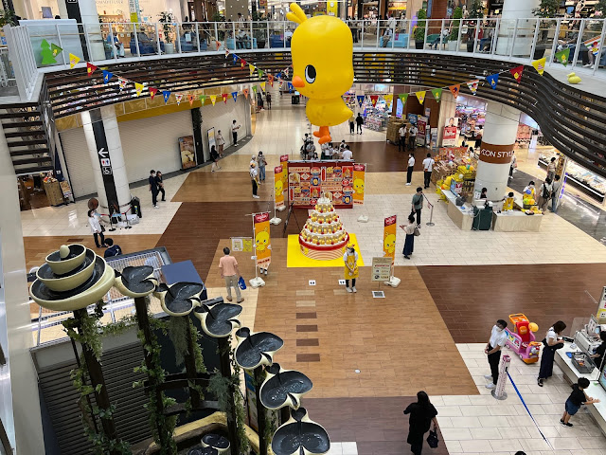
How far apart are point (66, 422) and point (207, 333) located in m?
3.29

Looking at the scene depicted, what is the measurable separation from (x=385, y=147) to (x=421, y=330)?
14.5 metres

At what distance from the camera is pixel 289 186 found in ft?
48.6

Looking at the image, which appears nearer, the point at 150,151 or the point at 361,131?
the point at 150,151

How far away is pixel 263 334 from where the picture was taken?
386 centimetres

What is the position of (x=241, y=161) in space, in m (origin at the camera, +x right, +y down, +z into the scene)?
(-2.70, -2.91, 20.30)

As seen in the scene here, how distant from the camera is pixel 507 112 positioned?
1318 centimetres

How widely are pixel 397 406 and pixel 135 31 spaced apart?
476 inches

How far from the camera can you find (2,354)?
2900mm

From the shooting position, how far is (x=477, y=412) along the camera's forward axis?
24.0ft

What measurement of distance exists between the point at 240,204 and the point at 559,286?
9721 mm

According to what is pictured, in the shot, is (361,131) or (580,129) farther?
(361,131)

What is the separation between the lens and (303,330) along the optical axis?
365 inches

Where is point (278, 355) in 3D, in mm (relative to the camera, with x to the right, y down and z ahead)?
(-453, 2407, 8609)

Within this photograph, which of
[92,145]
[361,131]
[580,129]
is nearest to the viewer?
[580,129]

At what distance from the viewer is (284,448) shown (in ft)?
10.4

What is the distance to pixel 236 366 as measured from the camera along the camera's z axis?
394 cm

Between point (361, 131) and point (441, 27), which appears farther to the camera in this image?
point (361, 131)

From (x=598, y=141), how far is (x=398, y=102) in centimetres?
1885

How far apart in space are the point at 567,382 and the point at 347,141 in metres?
17.2

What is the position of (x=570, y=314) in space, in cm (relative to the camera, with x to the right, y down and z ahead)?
(558, 181, 957)

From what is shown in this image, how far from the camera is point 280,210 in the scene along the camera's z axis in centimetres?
1503

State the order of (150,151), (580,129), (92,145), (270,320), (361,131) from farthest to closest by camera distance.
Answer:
1. (361,131)
2. (150,151)
3. (92,145)
4. (270,320)
5. (580,129)
